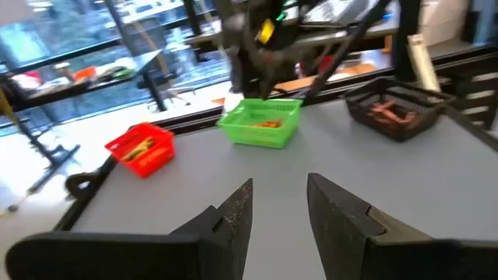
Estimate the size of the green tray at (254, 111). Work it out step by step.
Physical span ≈ 16.5 cm
Edges: (220, 119), (297, 124)
Span in pixels = √((297 - 220)² + (124 - 119)²) = 77 px
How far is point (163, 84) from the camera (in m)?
2.389
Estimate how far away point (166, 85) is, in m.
2.450
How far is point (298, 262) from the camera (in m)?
0.308
